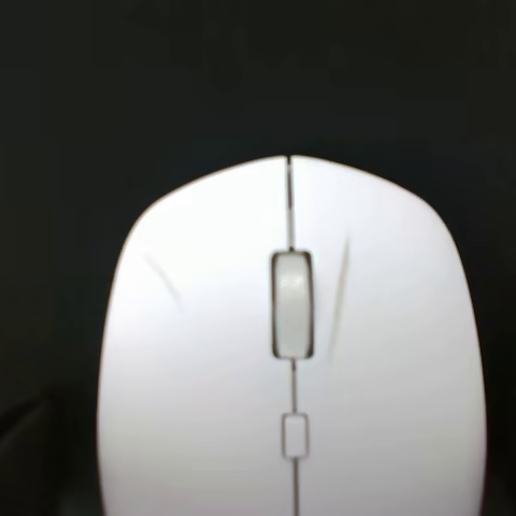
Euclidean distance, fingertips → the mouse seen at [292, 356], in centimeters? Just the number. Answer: 2.5
